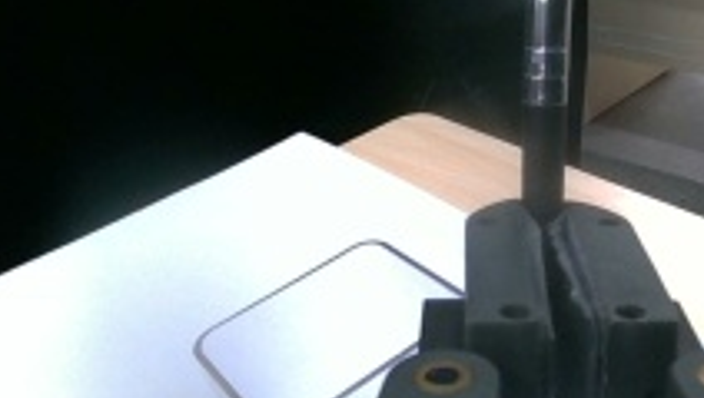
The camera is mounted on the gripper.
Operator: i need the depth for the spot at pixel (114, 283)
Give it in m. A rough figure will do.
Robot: 0.42 metres.
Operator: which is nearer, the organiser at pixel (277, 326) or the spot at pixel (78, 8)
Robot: The organiser at pixel (277, 326), it seems.
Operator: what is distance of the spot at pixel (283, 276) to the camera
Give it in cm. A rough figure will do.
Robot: About 39 centimetres.
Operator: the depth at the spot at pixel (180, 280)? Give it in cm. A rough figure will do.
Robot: The depth is 41 centimetres.
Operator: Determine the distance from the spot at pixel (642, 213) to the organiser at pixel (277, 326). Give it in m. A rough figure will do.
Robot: They're about 0.27 metres apart.
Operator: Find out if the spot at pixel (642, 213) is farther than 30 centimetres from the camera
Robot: Yes.
